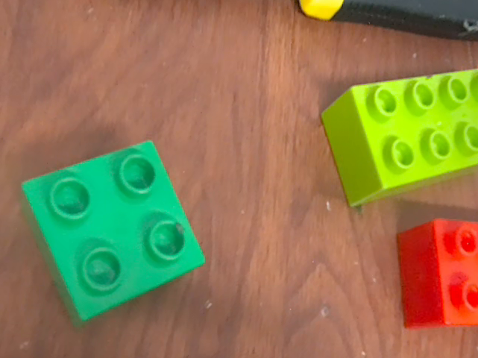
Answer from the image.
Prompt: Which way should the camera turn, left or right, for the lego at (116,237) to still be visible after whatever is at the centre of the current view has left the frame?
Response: left

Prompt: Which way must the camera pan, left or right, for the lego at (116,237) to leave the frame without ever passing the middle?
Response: right

